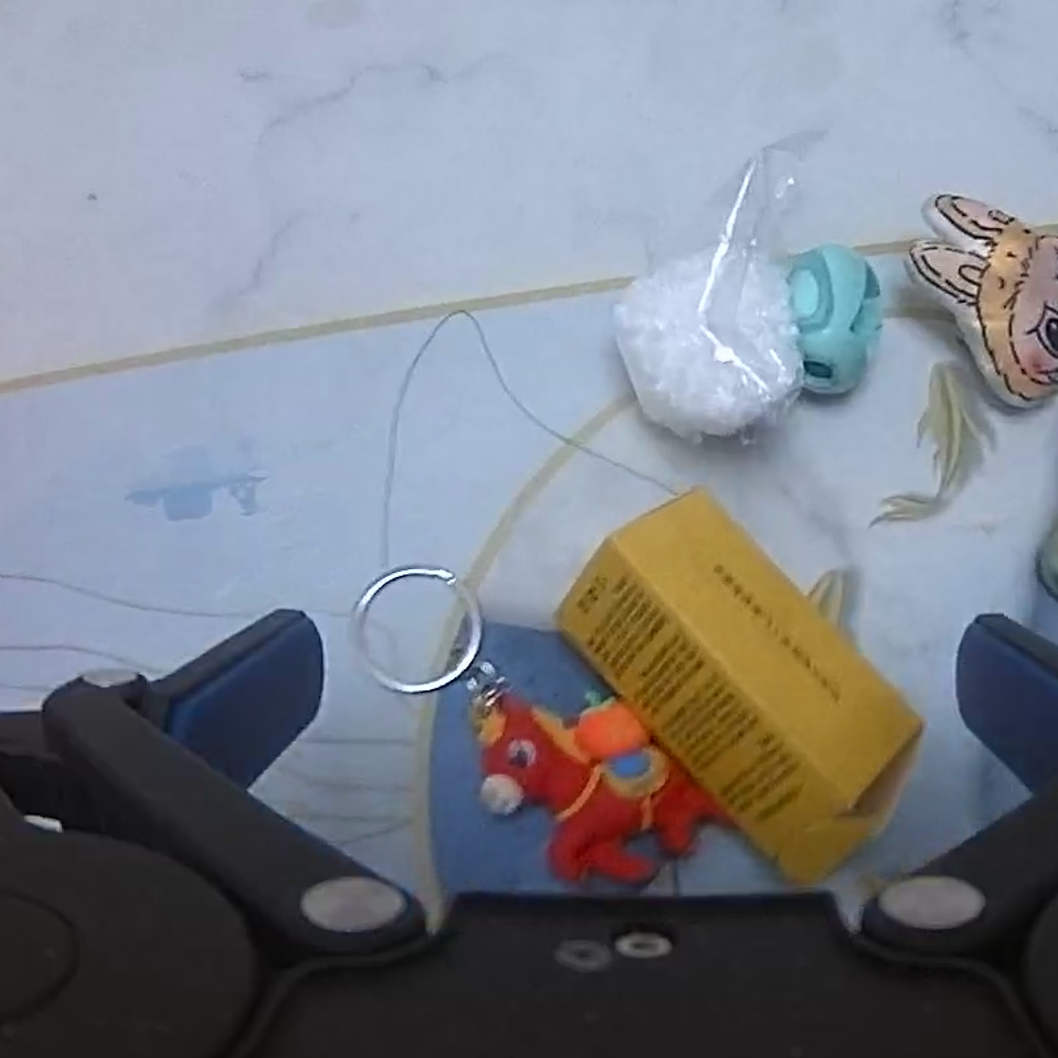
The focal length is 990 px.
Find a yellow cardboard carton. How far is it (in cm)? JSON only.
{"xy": [684, 614], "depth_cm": 18.1}
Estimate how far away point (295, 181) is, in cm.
27.1
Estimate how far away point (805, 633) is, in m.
0.187
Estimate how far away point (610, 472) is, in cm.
23.5
